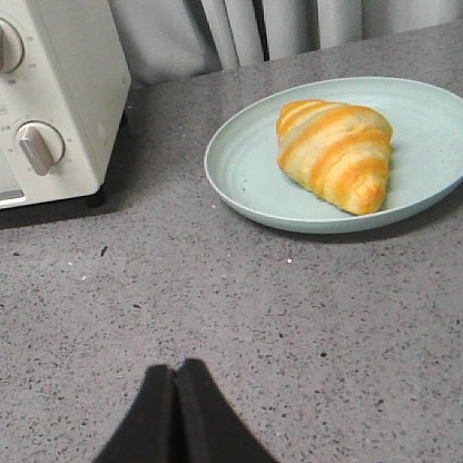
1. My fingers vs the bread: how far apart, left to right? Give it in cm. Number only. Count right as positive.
11.3
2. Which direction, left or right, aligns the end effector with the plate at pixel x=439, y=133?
right
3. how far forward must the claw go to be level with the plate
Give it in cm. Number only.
32.5
